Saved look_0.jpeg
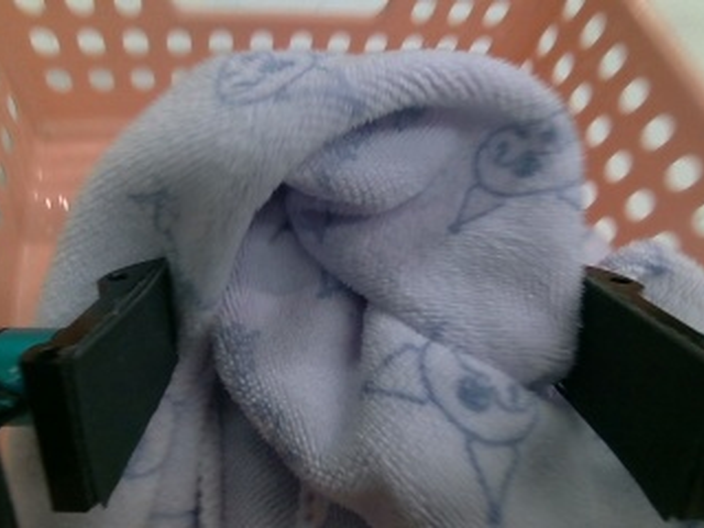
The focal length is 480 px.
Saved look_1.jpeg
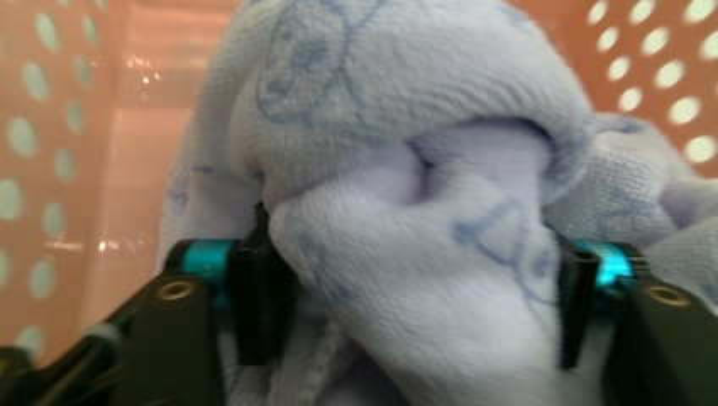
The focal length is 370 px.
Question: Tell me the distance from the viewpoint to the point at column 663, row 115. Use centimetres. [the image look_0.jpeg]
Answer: 15.2

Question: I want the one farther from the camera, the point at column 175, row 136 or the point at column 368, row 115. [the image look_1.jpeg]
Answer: point at column 175, row 136

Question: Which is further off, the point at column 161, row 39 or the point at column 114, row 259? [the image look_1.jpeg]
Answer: point at column 161, row 39

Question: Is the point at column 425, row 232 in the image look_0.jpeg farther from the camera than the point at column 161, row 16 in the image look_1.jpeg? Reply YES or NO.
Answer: NO

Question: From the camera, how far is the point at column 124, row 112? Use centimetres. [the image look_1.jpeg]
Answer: 14.0

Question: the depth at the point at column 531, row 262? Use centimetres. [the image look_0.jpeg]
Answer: 8.4

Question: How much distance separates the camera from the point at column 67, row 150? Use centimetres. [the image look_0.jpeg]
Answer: 18.4

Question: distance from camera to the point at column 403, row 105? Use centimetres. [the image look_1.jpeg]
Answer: 6.5

